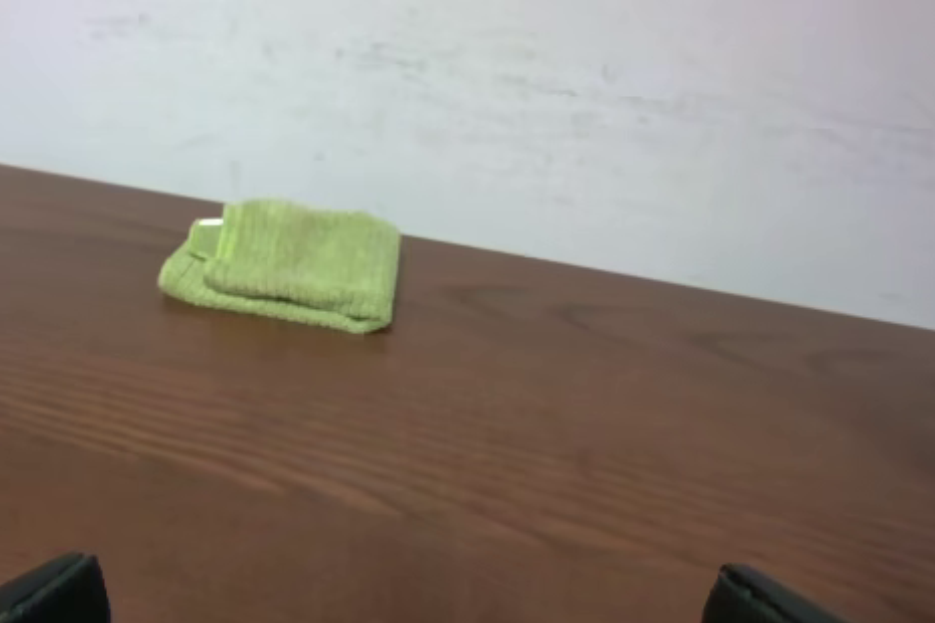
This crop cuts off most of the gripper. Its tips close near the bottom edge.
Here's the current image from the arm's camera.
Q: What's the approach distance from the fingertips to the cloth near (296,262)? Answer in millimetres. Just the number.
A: 394
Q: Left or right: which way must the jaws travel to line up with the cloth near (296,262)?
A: left
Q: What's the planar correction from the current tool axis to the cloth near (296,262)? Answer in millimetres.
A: 78 left / 74 down
